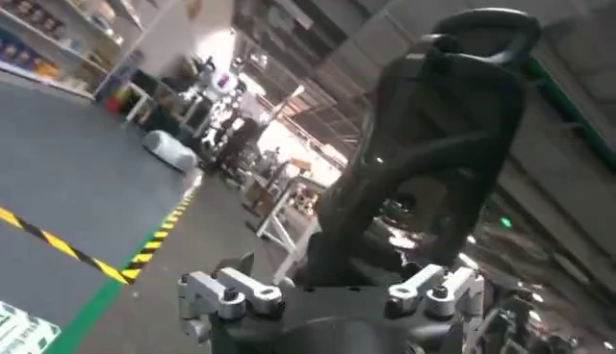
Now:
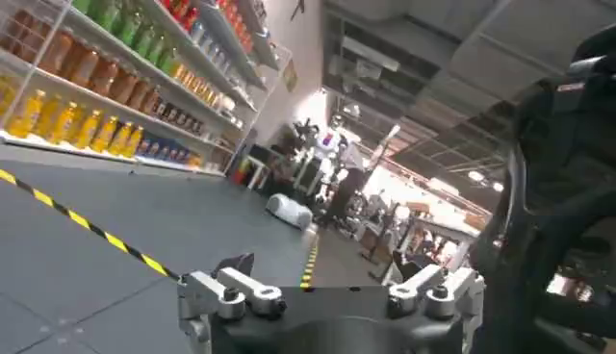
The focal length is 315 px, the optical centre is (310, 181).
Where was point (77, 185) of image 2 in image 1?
out of view
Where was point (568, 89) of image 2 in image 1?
[413, 58]
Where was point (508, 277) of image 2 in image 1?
[338, 222]
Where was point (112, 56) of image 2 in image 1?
out of view
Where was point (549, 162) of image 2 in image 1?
[389, 122]
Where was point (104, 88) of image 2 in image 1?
out of view
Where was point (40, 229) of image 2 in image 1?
out of view
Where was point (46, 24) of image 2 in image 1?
out of view
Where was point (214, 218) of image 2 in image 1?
[66, 143]
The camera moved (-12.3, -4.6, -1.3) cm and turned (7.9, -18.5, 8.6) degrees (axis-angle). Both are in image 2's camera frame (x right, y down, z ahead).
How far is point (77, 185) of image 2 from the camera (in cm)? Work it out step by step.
Match in image 1: out of view, so can't triangulate
Depth by eye ≈ 162.9 cm
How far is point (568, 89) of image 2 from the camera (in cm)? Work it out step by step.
Match in image 1: (413, 58)
Lens distortion: small
With the camera's turn undone = (413, 58) rotated by (-7.9, 18.5, -8.6) degrees = (514, 67)
Parallax in x = 514 - 568 = -54 px
Pixels from centre = 514 - 310 = 204 px
Depth = (focal length × move right - pixels from centre × move ahead) / parallax = (315 × (-12.3) - 204 × (-1.3)) / (-54) = (-3874.5 - (-265.2)) / (-54) = -3609.3 / (-54) = 66.8 cm
